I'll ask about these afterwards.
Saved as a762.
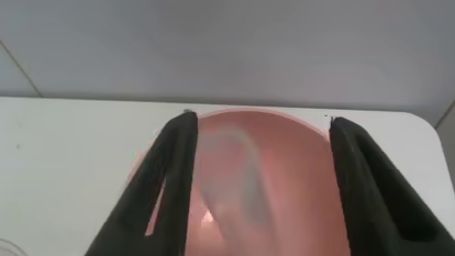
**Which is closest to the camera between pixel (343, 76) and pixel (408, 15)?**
Pixel (408, 15) is the nearer one.

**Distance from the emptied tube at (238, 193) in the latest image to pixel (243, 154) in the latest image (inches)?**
Straight line: 1.2 inches.

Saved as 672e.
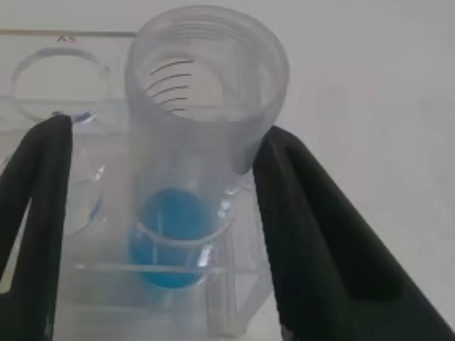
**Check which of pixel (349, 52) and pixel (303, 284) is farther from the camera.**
Pixel (349, 52) is the farther one.

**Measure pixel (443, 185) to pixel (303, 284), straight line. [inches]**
It's about 6.5 inches.

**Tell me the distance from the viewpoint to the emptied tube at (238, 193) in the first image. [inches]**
Around 10.4 inches.

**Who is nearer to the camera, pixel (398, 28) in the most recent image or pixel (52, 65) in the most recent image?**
Pixel (52, 65) in the most recent image is nearer the lens.

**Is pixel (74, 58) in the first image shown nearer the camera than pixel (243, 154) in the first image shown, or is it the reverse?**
Should be pixel (243, 154) in the first image shown.

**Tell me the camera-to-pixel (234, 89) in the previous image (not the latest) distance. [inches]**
13.1 inches.

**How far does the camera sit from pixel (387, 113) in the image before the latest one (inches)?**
Its depth is about 13.1 inches.

